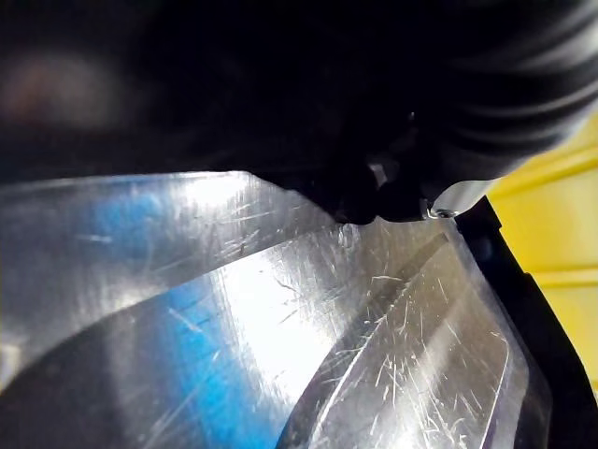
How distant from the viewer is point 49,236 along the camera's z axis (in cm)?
5.8

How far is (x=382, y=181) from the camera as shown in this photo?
0.099 m

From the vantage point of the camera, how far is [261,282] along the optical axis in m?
0.082

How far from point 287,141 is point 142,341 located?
6.9 centimetres

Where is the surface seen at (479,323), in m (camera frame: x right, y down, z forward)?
(0.099, 0.051, 0.160)

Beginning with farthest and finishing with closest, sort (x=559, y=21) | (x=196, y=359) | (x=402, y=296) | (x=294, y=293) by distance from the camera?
(x=402, y=296) > (x=294, y=293) > (x=196, y=359) > (x=559, y=21)

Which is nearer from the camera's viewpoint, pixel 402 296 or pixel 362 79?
pixel 362 79

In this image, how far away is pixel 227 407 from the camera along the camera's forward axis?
0.066m

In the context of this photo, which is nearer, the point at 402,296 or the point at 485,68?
the point at 485,68

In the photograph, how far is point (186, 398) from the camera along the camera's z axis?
0.062m

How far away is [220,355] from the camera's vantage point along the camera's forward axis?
0.069m

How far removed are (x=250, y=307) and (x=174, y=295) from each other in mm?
20

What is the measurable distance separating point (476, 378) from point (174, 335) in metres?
0.141

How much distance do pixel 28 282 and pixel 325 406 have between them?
0.075 m

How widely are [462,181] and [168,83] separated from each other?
0.265 ft

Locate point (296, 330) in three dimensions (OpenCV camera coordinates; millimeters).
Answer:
(-3, 29, 84)

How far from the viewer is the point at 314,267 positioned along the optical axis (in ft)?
0.314

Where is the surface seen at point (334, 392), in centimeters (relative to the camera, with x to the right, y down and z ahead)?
(0.9, 4.7, 8.3)

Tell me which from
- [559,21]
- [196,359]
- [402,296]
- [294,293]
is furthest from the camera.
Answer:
[402,296]

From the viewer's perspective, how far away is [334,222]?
4.33 inches

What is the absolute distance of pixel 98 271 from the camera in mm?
61

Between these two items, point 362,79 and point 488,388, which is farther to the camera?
point 488,388

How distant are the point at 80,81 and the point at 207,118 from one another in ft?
0.087
